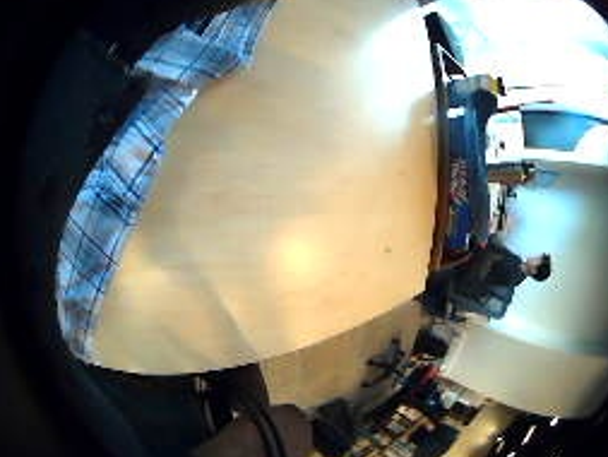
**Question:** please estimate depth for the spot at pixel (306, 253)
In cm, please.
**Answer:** around 20.8 cm

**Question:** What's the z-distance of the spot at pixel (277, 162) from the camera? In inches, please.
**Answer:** around 6.8 in

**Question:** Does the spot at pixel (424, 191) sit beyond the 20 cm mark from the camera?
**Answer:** yep

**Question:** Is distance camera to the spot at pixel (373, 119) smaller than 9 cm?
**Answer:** nope

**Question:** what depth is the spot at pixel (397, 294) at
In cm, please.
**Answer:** around 31.9 cm

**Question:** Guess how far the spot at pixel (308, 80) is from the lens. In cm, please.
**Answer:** around 16.6 cm

